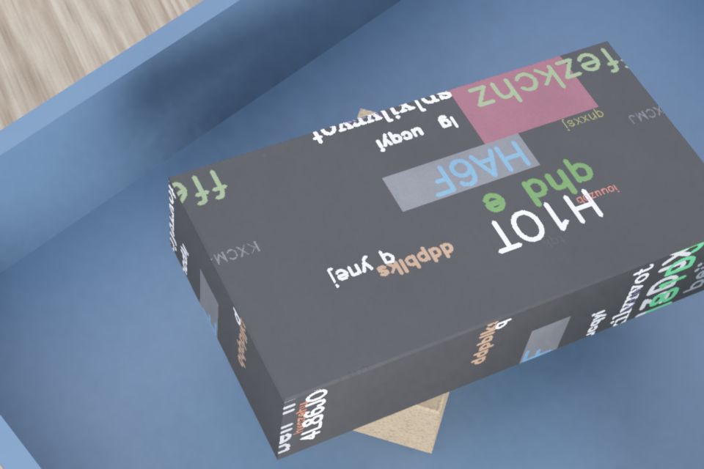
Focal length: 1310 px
point (157,441) observed depth: 50.2 cm
the box at (439,241) observed depth: 43.3 cm
point (335,318) observed depth: 41.1 cm
point (402,315) observed depth: 41.4 cm
point (405,386) observed depth: 42.4 cm
